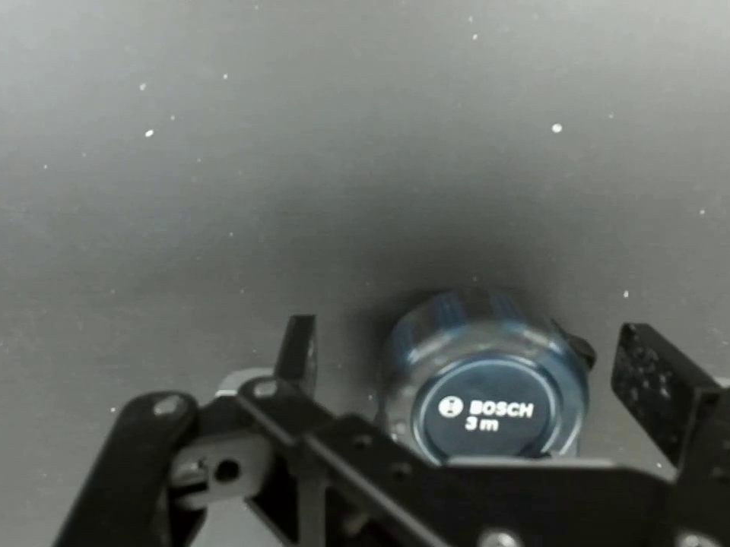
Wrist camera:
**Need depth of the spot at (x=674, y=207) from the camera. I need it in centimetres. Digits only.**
18

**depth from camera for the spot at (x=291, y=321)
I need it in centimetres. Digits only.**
15

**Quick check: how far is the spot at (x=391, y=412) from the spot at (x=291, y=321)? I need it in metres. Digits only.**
0.04

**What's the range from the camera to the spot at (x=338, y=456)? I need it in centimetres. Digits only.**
9

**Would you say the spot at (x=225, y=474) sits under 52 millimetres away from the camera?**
No

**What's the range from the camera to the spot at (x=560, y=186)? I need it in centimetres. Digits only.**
17

